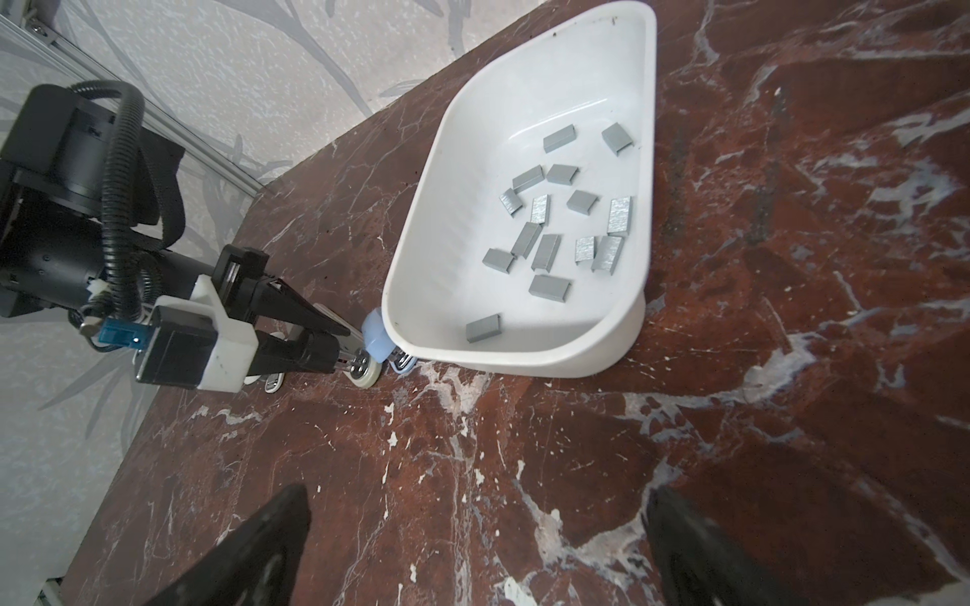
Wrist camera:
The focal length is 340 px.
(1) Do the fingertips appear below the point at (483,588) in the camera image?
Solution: No.
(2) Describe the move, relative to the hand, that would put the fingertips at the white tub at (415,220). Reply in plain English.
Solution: Move the gripper 0.040 metres to the left, 0.026 metres up and 0.193 metres forward.
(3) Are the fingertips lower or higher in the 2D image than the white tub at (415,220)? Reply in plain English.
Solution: The fingertips are lower in the 2D image.
